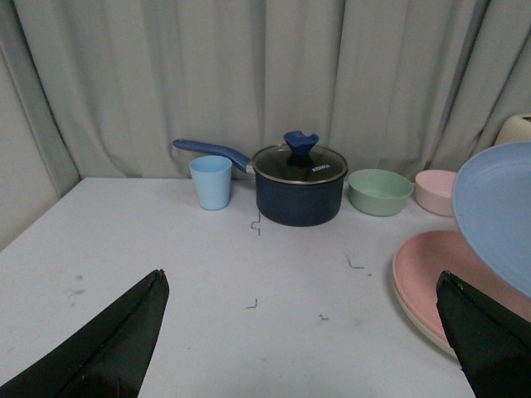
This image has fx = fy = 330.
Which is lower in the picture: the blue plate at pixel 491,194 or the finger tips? the finger tips
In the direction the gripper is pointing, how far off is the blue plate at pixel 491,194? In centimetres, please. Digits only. 26.8
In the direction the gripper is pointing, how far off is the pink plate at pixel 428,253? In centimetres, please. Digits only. 29.8
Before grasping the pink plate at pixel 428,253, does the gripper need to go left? no
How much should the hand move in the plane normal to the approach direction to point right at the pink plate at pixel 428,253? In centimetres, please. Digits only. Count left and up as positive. (-22.7, -23.0)
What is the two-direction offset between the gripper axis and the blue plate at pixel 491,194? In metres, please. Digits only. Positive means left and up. (-0.263, -0.117)
